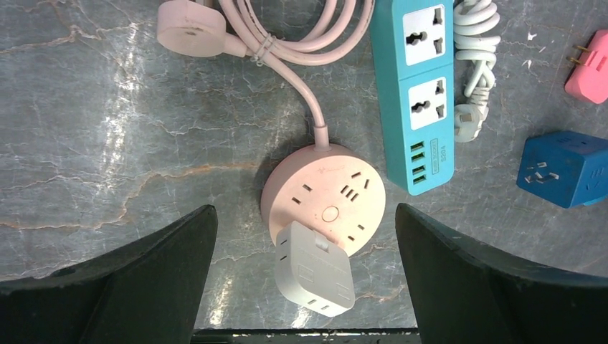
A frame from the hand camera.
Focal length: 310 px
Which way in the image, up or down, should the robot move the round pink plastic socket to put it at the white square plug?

down

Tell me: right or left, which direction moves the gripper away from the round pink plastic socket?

left

